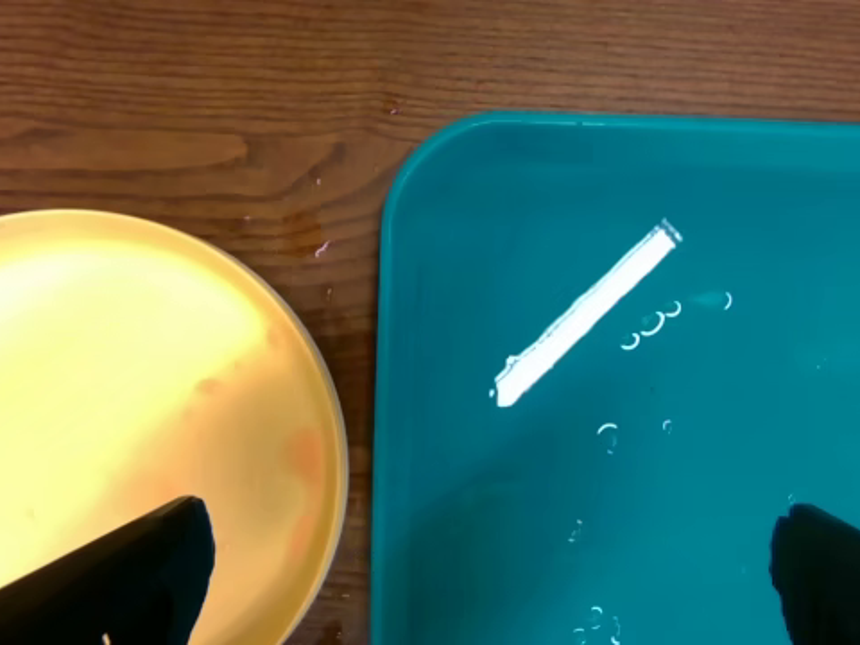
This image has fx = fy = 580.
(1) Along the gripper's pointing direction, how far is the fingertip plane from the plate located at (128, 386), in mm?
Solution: 117mm
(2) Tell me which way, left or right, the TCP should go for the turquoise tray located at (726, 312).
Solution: Right
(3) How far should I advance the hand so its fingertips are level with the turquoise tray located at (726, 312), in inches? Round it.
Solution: 6in
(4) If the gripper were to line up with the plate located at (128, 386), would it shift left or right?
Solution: Left
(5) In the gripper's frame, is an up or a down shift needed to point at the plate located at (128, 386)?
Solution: Down
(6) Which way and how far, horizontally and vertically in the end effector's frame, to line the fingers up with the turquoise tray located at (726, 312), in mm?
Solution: Right by 96mm and down by 30mm
